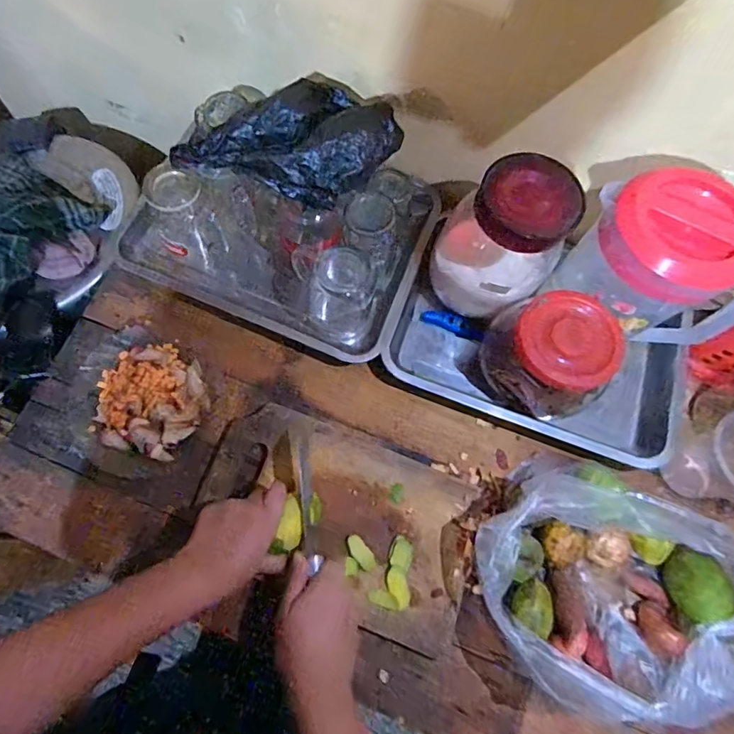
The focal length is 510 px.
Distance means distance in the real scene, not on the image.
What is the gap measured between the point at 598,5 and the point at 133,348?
59.6 centimetres

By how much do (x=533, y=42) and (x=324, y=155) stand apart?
0.226 metres

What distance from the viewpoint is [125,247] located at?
25.49 inches

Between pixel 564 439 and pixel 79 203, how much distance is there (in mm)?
716

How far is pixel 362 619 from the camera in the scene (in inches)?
21.84

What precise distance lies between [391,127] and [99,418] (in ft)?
1.560

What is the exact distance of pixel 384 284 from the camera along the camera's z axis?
675 mm

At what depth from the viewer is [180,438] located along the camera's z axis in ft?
1.902

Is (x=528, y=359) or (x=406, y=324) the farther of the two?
(x=406, y=324)

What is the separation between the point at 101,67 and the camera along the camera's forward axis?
777 mm

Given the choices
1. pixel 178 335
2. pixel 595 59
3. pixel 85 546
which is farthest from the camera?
pixel 178 335

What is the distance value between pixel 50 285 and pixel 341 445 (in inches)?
18.43

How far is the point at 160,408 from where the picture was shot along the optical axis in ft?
1.869

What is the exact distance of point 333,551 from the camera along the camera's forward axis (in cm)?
56.8

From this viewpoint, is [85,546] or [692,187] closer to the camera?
[692,187]

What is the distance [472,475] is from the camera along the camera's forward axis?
24.83 inches

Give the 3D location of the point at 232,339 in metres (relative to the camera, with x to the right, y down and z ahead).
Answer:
(-0.176, -0.037, 0.641)

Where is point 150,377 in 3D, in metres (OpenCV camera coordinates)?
(-0.259, 0.011, 0.582)

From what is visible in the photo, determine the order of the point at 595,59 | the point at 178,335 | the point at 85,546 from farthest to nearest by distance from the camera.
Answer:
1. the point at 178,335
2. the point at 85,546
3. the point at 595,59

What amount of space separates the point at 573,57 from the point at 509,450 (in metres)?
0.426

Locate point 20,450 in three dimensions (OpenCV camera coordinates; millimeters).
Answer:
(-410, 97, 568)

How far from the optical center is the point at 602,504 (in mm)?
561

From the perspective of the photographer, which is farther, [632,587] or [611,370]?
[632,587]
